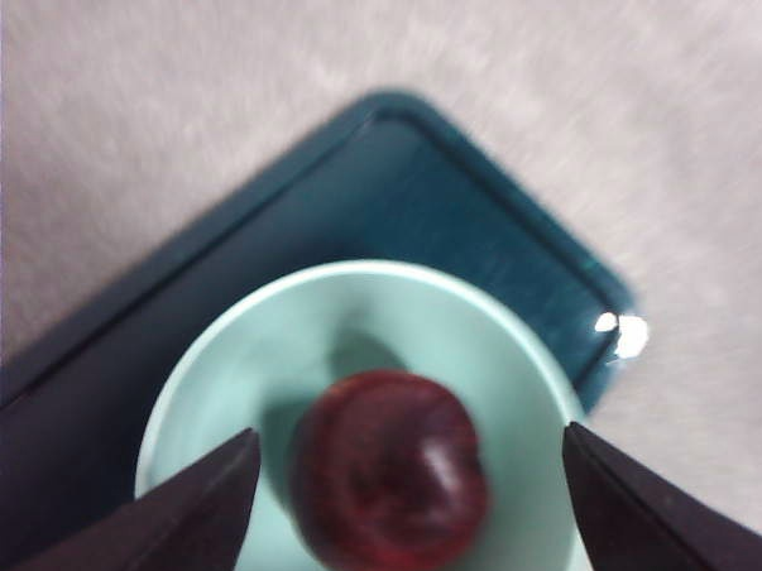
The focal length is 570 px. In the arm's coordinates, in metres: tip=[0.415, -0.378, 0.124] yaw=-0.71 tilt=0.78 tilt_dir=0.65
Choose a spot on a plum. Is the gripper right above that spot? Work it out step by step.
Plum: pixel (389, 475)
Going straight down, the gripper lands at: (389, 465)
Offset right in the image: about 0.000 m
Offset up in the image: about -0.003 m
Image right, in the arm's axes = (cos(yaw), sin(yaw)) = (cos(-0.71), sin(-0.71)) = (0.758, -0.652)
Image up, in the arm's axes = (-sin(yaw), cos(yaw)) = (0.652, 0.758)
Move = offset right * image right + offset up * image up = 0.000 * (0.758, -0.652) + (-0.003) * (0.652, 0.758) = (-0.002, -0.002) m
New position = tip + move = (0.415, -0.378) + (-0.002, -0.002) = (0.413, -0.380) m
Length of the move = sqrt((-0.002)^2 + (-0.002)^2) = 0.003 m
Lined up (within 0.02 m)? 0.003 < 0.02, so yes
